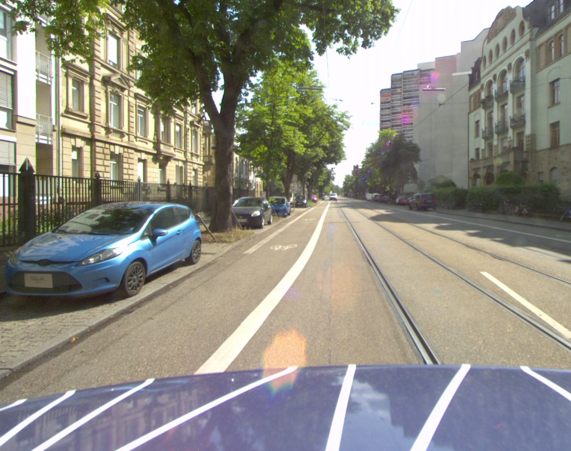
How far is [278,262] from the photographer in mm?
8735

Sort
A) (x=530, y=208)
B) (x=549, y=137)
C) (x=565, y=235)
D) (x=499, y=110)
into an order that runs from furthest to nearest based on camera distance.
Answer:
(x=499, y=110) > (x=549, y=137) > (x=530, y=208) > (x=565, y=235)

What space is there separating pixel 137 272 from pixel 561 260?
9.25 meters

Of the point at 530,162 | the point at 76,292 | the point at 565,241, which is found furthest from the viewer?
the point at 530,162

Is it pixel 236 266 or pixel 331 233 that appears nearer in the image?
pixel 236 266

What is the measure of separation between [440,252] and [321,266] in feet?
12.0

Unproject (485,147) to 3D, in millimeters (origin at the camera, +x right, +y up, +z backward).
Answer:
(22938, 8877, -34343)

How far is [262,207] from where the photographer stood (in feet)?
59.3

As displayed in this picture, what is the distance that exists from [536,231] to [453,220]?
20.3 ft

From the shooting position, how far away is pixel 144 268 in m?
6.40

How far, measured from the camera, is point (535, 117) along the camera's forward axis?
2502cm

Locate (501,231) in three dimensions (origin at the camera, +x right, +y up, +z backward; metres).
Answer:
(9.44, -0.33, -13.21)

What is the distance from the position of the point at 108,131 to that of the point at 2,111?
20.4ft

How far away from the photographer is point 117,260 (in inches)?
232

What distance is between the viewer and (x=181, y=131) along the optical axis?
33.2 m

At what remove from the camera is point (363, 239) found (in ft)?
39.0

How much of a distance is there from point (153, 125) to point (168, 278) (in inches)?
925

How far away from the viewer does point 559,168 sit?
22.6 metres

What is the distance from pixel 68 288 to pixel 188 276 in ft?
9.10

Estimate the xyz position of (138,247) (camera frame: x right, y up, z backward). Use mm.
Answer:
(-2398, -348, -6467)

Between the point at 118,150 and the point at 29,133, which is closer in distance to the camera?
the point at 29,133

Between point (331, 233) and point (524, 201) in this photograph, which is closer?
point (331, 233)

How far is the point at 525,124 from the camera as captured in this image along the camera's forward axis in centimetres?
2620
